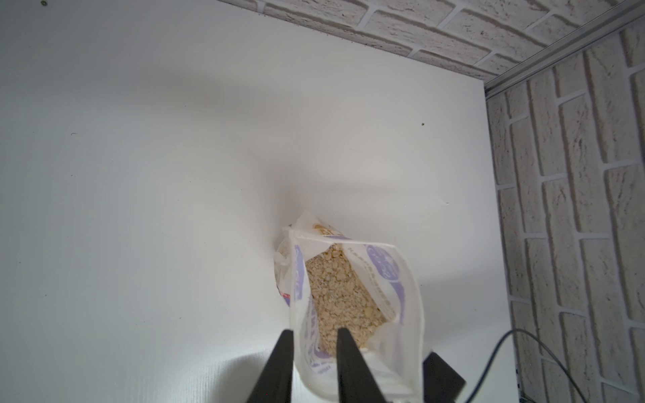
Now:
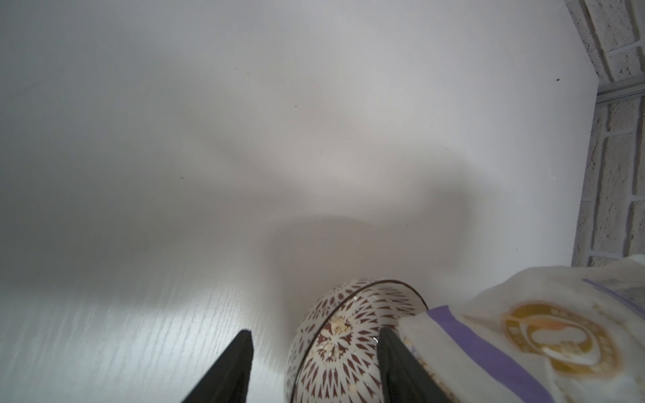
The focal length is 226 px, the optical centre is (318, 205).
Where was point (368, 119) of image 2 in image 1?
[237, 290]
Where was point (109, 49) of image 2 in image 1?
[79, 355]
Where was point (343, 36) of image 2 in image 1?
[202, 255]
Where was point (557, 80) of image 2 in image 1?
[423, 129]
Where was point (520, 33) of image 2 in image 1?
[362, 131]
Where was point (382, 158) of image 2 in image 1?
[256, 306]
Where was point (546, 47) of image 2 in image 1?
[397, 117]
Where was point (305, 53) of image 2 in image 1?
[180, 284]
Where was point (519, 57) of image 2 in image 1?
[367, 148]
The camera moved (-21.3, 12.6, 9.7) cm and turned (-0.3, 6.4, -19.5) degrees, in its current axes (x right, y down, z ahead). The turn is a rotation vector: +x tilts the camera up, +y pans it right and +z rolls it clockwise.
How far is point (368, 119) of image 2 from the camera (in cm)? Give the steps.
In image 1: (237, 290)
Lens distortion: small
Without the rotation = (237, 290) rotated by (0.3, -6.4, 19.5) degrees = (182, 255)
Shift in x = 182 - 368 = -186 px
Pixels from centre = 182 - 318 = -136 px
Depth = (focal length * move right - pixels from centre * move ahead) / shift = (226 * (-21.3) - (-136) * 9.7) / (-186) = (-4813.8 - (-1319.2)) / (-186) = -3494.6 / (-186) = 18.8 cm
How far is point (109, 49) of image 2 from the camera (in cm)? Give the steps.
In image 1: (79, 355)
Lens distortion: small, but non-square pixels can throw off triangulation
Depth ≈ 11.5 cm
